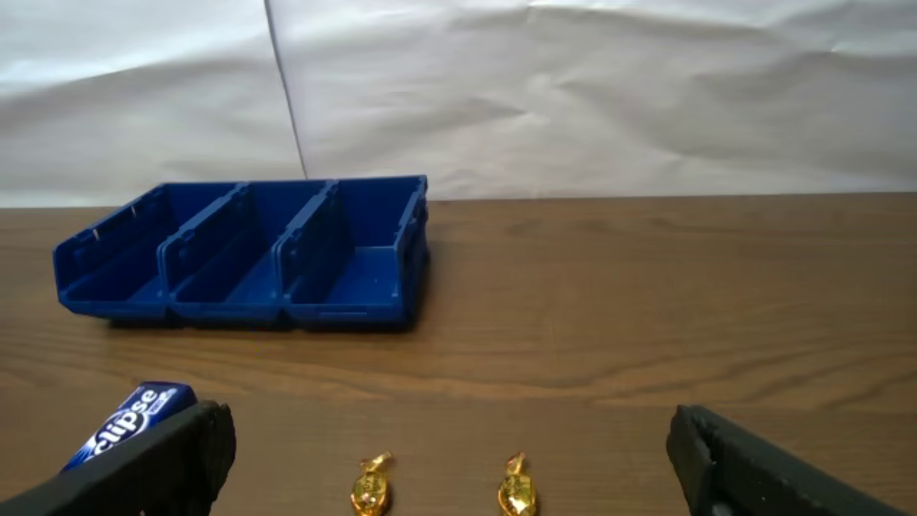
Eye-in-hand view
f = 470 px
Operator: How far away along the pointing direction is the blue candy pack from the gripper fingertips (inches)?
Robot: The approach depth from the fingertips to the blue candy pack is about 5.8 inches.
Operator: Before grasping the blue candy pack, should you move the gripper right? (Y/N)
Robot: N
